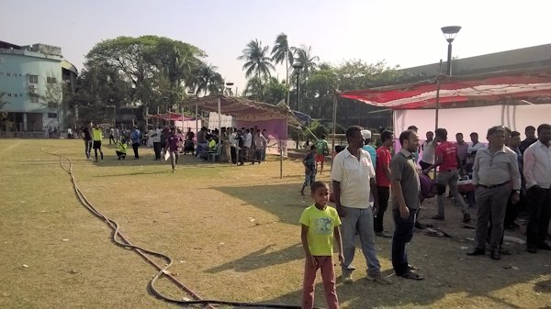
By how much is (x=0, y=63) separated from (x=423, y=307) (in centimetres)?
6467

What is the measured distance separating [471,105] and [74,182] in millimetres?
12031

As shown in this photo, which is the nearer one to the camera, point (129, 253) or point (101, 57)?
point (129, 253)

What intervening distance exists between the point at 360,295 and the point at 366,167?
1404mm

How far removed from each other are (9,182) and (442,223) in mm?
11567

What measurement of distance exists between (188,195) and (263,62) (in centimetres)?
5429

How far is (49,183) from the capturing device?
40.9ft

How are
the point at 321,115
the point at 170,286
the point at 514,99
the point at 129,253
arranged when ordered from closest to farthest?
the point at 170,286, the point at 129,253, the point at 514,99, the point at 321,115

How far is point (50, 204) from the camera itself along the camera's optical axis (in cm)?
938

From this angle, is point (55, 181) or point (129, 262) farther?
point (55, 181)

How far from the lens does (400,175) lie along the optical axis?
4859mm

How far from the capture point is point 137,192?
1123 cm

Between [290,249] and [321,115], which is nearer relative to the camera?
[290,249]

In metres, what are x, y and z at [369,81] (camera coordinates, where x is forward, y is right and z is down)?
(48.94, 10.52, -8.21)

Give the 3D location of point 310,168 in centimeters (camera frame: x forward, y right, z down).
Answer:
(1085, 88, 34)

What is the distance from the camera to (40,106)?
5912 centimetres

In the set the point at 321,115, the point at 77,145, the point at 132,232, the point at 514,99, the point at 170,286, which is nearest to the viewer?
the point at 170,286

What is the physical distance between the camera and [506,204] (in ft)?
19.0

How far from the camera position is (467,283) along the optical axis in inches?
197

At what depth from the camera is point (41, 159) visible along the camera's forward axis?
21125mm

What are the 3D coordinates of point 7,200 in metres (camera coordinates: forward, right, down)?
(9.73, -5.95, 1.02)

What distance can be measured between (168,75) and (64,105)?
1425 cm

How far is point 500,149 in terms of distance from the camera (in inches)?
227
